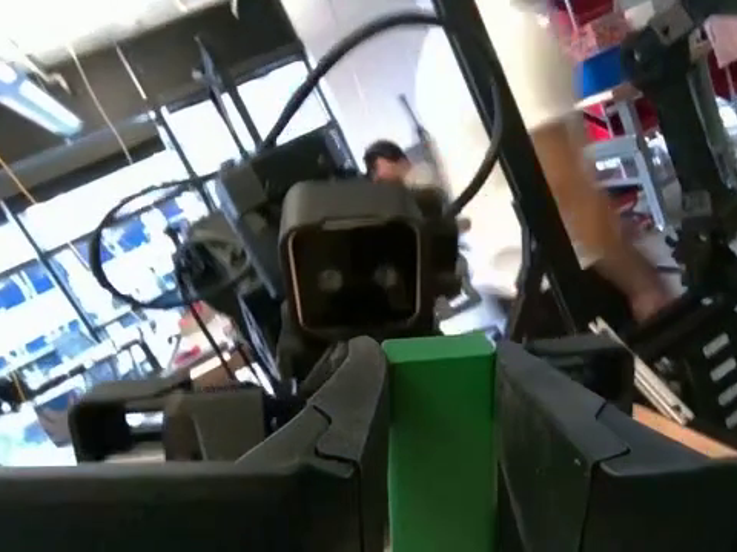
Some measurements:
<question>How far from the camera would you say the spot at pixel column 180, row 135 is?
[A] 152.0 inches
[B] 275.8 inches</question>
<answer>A</answer>
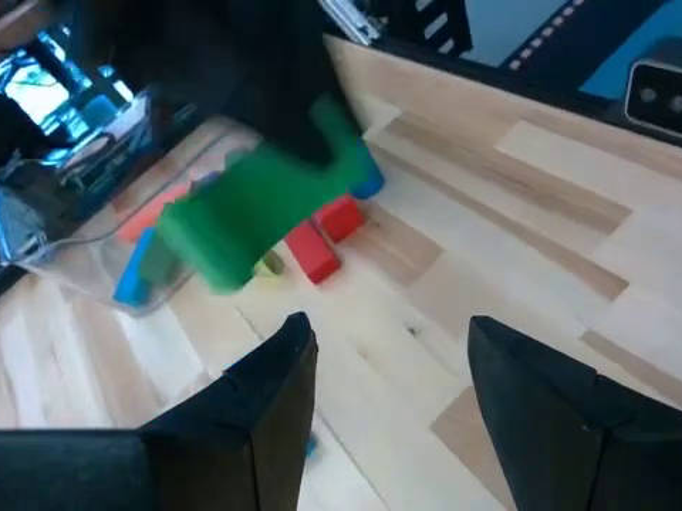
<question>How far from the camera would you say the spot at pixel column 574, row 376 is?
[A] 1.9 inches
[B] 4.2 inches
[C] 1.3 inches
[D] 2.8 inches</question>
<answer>D</answer>
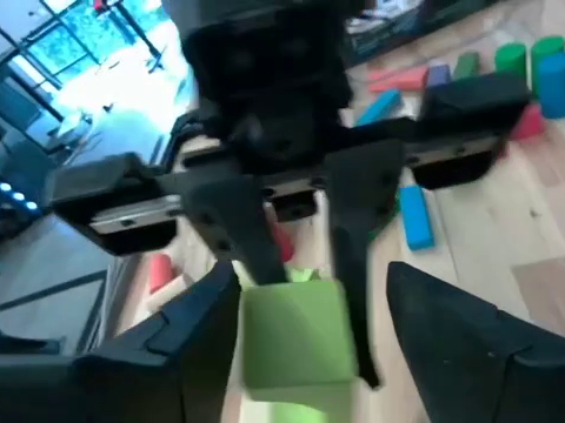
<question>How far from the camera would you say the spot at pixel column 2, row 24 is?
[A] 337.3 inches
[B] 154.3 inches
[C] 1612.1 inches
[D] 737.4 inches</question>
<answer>B</answer>
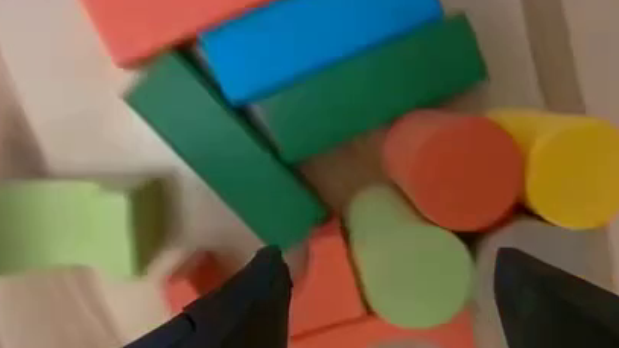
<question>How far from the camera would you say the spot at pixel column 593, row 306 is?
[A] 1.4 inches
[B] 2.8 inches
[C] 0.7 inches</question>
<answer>B</answer>
